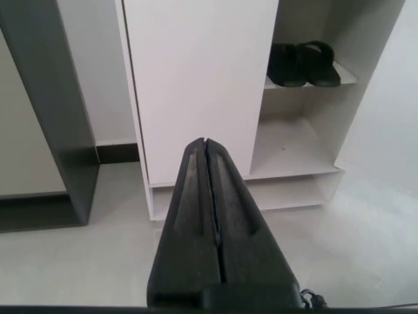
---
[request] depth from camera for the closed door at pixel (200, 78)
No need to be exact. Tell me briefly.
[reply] Depth: 534 millimeters.
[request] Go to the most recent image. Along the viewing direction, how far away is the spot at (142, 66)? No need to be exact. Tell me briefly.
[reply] 501 millimeters.
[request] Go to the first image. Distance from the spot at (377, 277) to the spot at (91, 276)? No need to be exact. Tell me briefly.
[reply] approx 674 millimeters
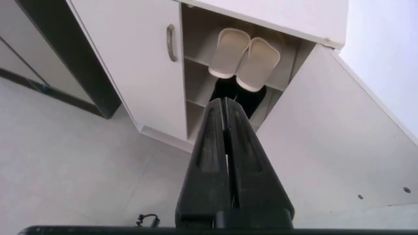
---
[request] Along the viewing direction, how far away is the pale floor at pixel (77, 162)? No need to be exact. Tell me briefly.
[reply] Approximately 1039 millimeters.
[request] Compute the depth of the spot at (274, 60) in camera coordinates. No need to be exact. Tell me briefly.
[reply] Around 626 millimeters.
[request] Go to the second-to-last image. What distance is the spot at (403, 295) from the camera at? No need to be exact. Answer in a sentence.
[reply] The spot at (403, 295) sits about 681 millimeters away.
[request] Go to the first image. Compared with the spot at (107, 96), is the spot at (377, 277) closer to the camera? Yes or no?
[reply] Yes.
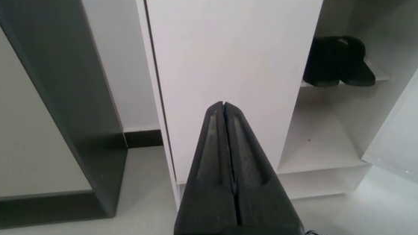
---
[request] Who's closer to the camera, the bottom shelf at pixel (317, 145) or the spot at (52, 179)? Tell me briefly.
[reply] Going with the spot at (52, 179).
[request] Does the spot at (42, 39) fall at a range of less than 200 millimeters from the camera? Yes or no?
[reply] No.
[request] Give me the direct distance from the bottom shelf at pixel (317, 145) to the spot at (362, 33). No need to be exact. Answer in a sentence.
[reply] I'd say 302 millimeters.
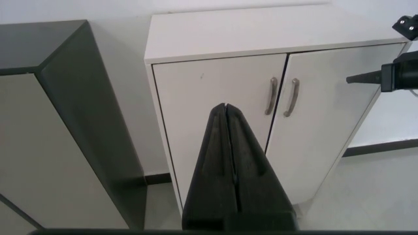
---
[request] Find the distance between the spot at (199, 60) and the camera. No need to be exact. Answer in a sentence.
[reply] That's 440 millimeters.
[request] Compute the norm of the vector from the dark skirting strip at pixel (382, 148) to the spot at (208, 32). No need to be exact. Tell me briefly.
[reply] roughly 1328 millimeters
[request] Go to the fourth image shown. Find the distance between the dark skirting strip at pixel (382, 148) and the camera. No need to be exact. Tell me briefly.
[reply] 1259 millimeters from the camera.
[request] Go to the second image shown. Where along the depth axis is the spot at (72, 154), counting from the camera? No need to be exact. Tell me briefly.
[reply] Approximately 1060 millimeters.
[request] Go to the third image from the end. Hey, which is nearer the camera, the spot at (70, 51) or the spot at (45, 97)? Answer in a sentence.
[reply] The spot at (70, 51) sits closer.
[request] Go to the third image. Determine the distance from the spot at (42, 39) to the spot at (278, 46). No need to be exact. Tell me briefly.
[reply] Somewhere around 387 millimeters.
